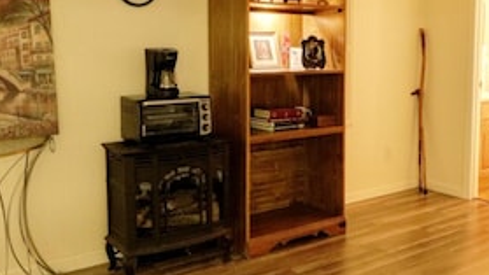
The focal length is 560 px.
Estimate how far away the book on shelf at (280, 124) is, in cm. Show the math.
Opposite edges: (250, 123), (304, 126)
True size ≈ 38.5 cm
Size in the image = √((304 − 250)² + (126 − 123)²) = 54 px
Distance = focal length × true size / size in the image = 560 × 38.5 / 54 = 399.3 cm
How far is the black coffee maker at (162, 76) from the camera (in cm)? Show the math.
Opposite edges: (162, 47), (162, 98)
True size ≈ 32.6 cm
Size in the image = 98 − 47 = 51 px
Distance = focal length × true size / size in the image = 560 × 32.6 / 51 = 358.0 cm
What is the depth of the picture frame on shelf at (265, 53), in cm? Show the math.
Opposite edges: (266, 31), (266, 69)
True size ≈ 28.1 cm
Size in the image = 69 − 31 = 38 px
Distance = focal length × true size / size in the image = 560 × 28.1 / 38 = 414.1 cm
